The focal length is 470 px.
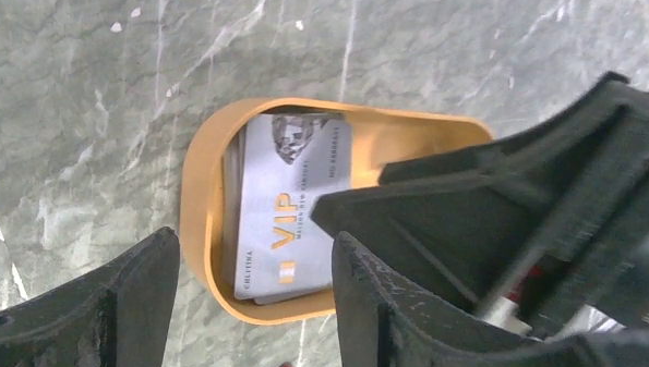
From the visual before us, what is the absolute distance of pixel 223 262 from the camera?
0.21 m

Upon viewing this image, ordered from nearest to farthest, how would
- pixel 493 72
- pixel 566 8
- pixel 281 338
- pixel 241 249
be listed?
pixel 241 249 → pixel 281 338 → pixel 493 72 → pixel 566 8

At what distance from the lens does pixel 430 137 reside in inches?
11.84

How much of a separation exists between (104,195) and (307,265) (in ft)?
0.33

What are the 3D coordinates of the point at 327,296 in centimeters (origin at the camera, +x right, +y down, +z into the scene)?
(0.1, 5.8, 24.4)

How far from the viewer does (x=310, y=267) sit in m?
0.24

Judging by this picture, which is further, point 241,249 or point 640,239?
point 241,249

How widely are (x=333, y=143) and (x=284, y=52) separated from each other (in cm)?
5.5

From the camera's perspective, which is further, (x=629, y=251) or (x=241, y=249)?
(x=241, y=249)

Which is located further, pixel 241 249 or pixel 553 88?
pixel 553 88

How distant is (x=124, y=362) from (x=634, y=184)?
5.94 inches

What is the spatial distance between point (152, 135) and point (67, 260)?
0.219 ft

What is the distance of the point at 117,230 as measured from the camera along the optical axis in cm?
20.6

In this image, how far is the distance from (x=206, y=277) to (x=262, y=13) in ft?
0.43

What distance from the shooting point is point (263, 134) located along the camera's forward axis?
0.675 feet

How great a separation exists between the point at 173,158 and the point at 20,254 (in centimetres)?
7.7

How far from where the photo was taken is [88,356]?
74 mm

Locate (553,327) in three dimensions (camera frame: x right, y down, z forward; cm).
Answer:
(7.9, 5.0, 17.3)

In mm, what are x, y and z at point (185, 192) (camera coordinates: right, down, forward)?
(-62, 4, 206)

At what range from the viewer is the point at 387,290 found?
96 millimetres

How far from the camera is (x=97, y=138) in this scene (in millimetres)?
194

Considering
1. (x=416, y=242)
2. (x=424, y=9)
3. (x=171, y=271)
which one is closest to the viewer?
(x=171, y=271)

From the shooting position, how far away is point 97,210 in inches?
7.83
